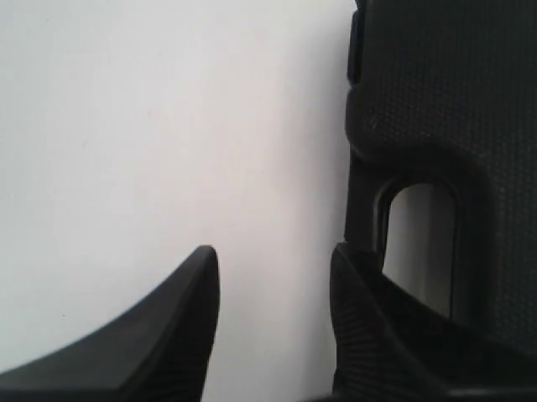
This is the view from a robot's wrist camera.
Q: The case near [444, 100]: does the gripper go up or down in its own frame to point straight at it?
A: Up
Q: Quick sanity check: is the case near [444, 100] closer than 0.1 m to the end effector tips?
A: Yes
